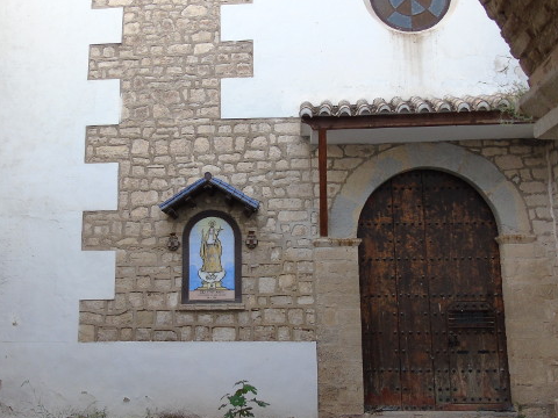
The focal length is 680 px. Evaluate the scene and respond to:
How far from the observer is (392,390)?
280 inches

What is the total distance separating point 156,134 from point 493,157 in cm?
361

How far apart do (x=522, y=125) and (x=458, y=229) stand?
1272mm

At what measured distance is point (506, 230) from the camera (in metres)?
7.23

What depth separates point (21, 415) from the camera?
706cm

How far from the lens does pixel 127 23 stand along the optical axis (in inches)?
300

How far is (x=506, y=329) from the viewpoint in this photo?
281 inches

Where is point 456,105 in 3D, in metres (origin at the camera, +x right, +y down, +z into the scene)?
(1.67, -0.99, 6.56)

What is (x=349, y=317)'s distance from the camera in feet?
23.1

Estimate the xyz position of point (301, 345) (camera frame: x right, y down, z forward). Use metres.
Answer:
(0.22, 1.38, 7.03)

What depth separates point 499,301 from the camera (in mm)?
7249

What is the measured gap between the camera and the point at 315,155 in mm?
7319

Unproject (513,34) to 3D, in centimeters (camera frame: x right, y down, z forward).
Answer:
(93, -70, 276)

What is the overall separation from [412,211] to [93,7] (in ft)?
14.0

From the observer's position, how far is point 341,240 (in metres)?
7.14

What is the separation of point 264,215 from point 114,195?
5.42ft

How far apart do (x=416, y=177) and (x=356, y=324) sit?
5.67 feet

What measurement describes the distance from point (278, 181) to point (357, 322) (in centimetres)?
166
